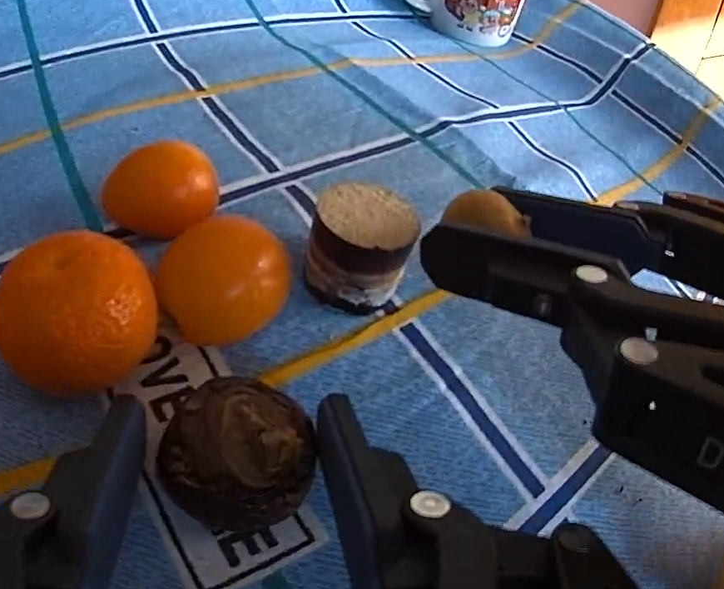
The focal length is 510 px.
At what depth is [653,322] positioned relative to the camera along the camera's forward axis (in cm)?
8.5

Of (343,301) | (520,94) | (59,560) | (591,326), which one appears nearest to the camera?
(59,560)

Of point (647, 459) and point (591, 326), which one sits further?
point (591, 326)

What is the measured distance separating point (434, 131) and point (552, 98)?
0.15 meters

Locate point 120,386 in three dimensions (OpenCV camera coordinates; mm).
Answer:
(-66, 27, 128)

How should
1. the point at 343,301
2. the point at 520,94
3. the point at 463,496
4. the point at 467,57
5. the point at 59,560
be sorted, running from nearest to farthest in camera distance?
the point at 59,560, the point at 463,496, the point at 343,301, the point at 520,94, the point at 467,57

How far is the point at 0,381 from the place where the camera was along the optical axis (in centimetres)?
11.6

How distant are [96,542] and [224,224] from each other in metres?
0.10

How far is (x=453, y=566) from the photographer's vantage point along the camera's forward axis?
69 millimetres

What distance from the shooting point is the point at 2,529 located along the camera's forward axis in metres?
0.06

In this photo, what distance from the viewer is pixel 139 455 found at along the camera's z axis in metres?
0.10

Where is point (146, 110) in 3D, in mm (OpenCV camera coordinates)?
(-100, -90, 217)

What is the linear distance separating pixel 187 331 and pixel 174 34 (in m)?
0.23

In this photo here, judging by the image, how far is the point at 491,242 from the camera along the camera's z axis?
0.12 meters

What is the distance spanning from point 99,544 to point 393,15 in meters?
0.42

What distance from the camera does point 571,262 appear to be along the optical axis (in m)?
0.11

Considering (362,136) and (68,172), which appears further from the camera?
(362,136)

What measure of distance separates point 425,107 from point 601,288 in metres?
0.20

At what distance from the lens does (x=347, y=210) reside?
0.514 feet

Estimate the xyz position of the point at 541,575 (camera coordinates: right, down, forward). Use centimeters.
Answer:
(3.3, 4.6, 7.3)

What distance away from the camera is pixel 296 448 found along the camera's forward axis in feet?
0.36

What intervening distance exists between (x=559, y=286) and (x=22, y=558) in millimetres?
112

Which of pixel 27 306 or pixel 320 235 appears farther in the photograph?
pixel 320 235
